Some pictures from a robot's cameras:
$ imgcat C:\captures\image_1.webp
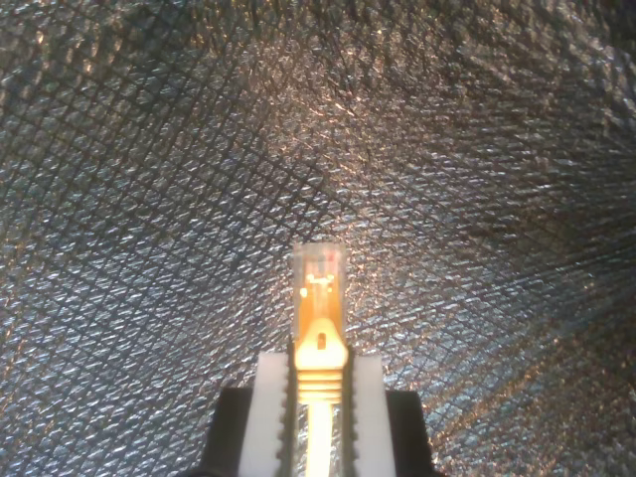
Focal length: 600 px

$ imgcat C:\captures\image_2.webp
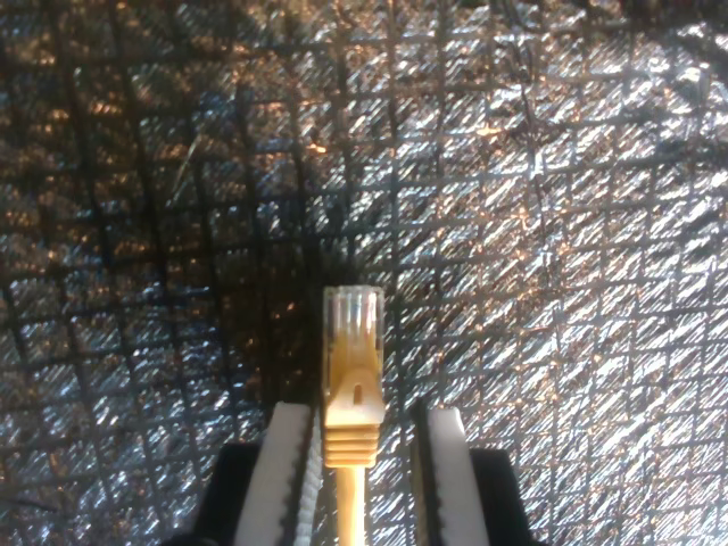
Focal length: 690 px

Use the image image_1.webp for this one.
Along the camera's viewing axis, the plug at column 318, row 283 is 13.2 cm out.
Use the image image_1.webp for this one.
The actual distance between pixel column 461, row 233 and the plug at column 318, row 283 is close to 23.4 cm.
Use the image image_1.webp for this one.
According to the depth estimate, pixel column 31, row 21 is 30.9 cm from the camera.
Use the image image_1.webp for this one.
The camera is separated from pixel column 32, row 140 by 32.1 cm.
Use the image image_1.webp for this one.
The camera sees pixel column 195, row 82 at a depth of 32.3 cm.
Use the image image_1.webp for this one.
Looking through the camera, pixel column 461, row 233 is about 35.2 cm away.
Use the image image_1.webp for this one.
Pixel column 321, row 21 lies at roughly 32.3 cm from the camera.
